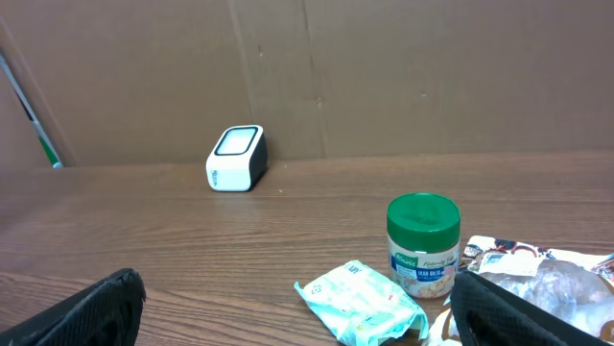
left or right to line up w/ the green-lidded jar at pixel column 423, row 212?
right
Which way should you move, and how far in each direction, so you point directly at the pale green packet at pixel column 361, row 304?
5.0 cm right and 15.3 cm down
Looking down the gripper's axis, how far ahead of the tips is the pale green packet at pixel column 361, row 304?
13.3 cm
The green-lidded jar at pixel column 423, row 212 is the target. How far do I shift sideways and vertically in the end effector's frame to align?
11.0 cm right and 8.4 cm down
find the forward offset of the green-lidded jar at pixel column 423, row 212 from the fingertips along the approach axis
17.7 cm
